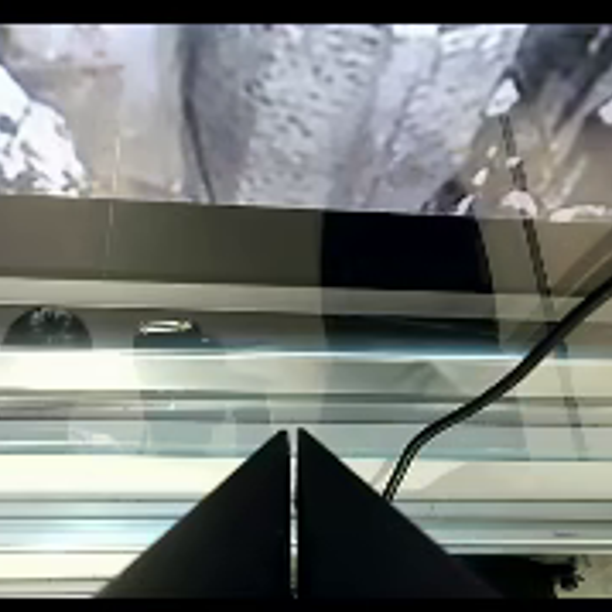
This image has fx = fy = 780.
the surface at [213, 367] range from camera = 55 cm
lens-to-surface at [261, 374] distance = 56 cm
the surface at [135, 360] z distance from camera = 54 cm
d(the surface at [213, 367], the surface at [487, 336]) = 20 cm
